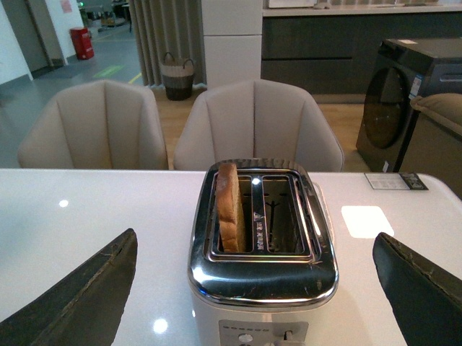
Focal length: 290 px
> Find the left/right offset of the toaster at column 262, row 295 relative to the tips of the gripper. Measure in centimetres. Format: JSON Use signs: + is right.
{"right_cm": 2.0}
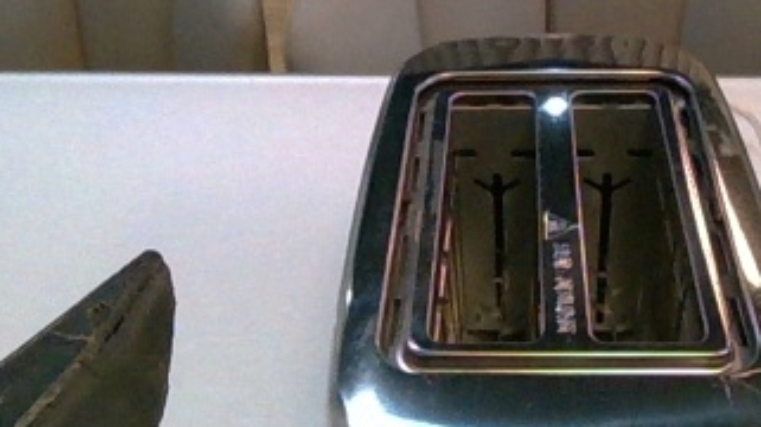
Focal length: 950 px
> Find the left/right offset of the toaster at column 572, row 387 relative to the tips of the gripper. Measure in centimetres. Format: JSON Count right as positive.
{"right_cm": 1.9}
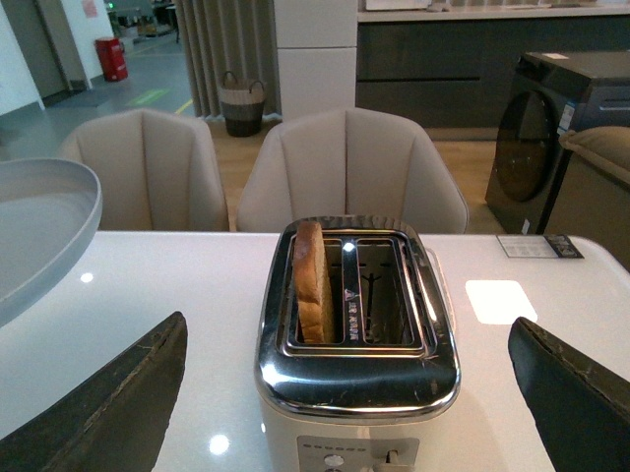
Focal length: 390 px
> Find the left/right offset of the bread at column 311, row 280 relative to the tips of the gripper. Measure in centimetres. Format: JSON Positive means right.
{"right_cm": -1.2}
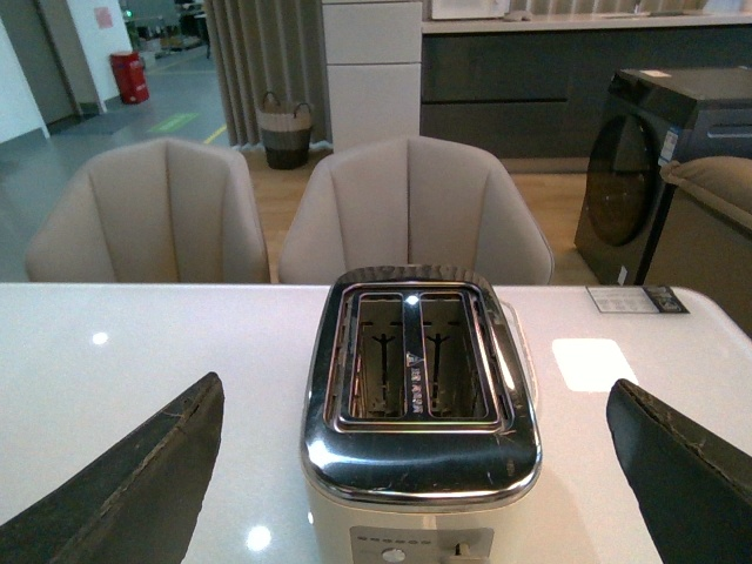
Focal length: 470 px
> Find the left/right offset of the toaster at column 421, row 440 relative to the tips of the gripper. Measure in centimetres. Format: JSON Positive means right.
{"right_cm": 1.9}
